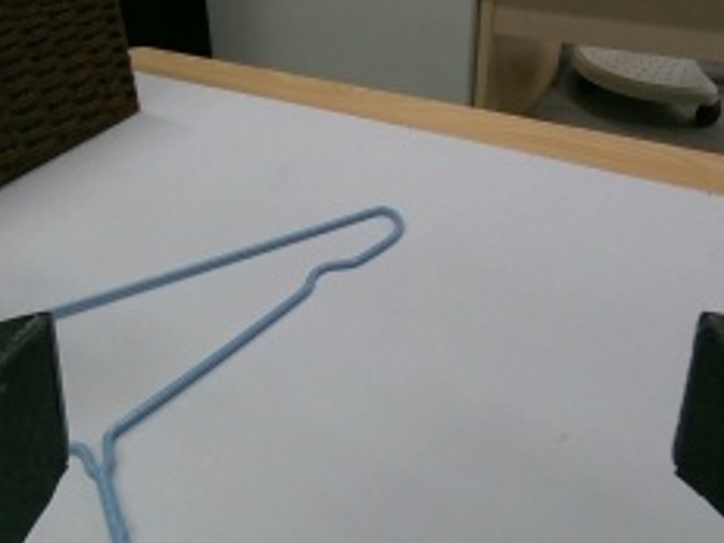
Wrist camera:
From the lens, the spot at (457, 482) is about 10.2 inches away.
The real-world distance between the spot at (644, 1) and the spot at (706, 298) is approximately 46.4 inches.
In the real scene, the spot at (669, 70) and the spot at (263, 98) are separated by 58.3 inches, point to point.
